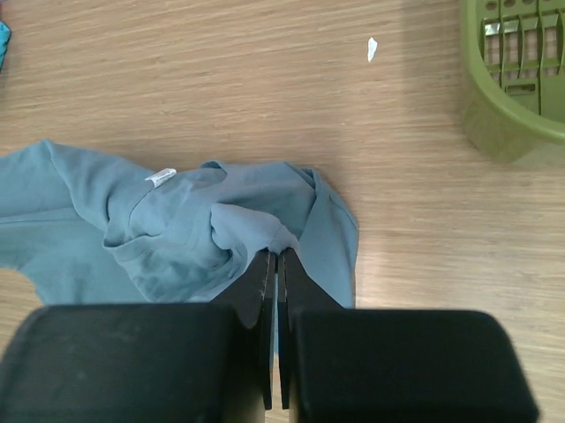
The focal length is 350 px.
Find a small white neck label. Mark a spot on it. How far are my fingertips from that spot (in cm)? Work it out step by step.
Where the fingertips would meet: at (277, 252), depth: about 14.9 cm
Small white neck label: at (159, 177), depth: about 35.8 cm
Forward = object depth - fingertip depth = 35.8 - 14.9 = 20.9 cm
Right of the fingertips: about -12.6 cm
Down from the fingertips: about -5.3 cm
Total distance = sqrt(forward^2 + right^2 + down^2) = sqrt(20.9^2 + (-12.6)^2 + (-5.3)^2) = 25.0 cm
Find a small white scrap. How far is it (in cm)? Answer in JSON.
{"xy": [372, 48], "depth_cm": 40.4}
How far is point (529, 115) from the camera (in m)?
0.20
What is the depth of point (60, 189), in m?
0.41
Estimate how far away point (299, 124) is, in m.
0.43
